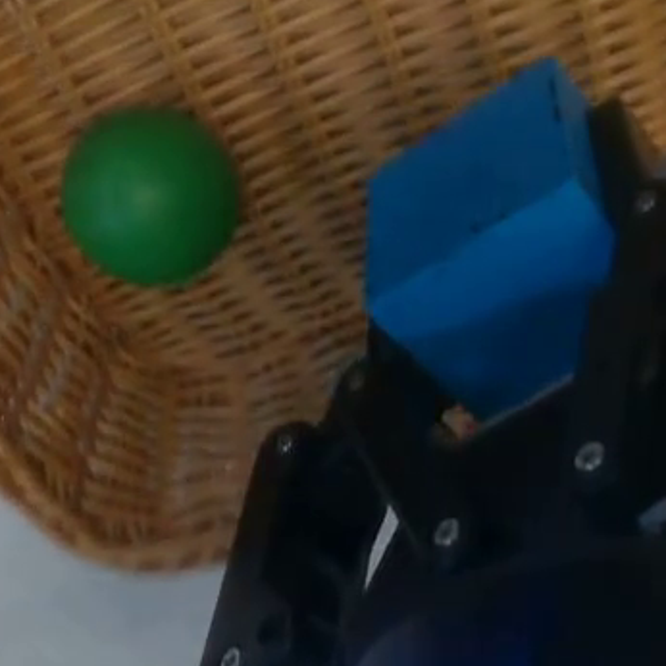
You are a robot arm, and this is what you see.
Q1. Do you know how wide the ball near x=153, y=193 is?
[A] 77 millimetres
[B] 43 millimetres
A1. B

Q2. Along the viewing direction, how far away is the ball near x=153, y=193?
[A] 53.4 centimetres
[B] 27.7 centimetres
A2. B

